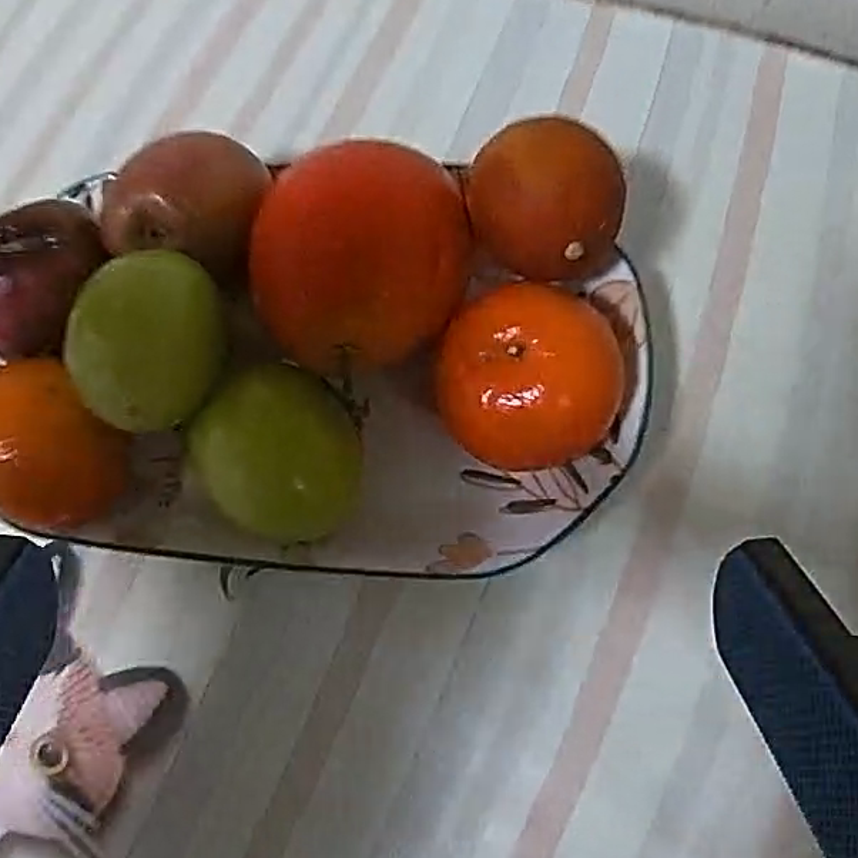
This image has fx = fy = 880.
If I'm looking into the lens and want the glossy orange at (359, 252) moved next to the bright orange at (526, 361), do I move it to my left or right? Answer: Left
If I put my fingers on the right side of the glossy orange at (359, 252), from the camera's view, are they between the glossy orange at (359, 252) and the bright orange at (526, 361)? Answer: Yes
